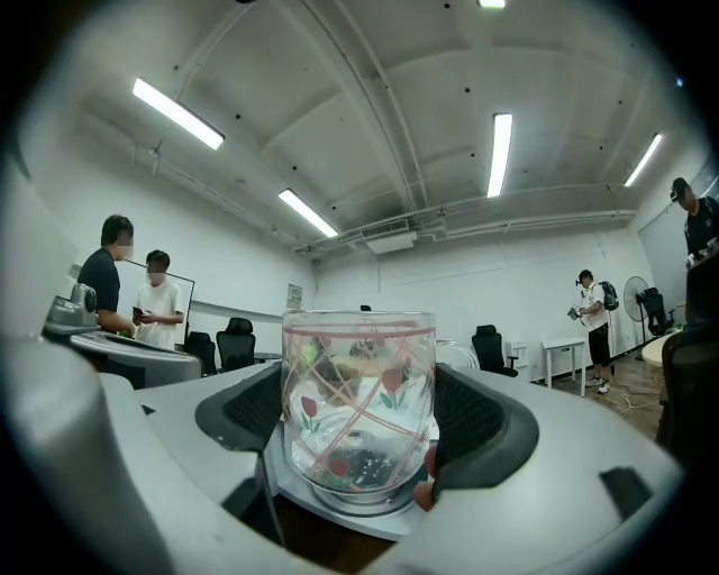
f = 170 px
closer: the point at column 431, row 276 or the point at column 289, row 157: the point at column 289, row 157
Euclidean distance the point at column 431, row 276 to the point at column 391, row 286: 0.84 m
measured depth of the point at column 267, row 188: 2.36 m
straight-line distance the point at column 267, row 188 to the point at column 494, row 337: 4.41 m
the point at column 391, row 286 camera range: 3.51 m
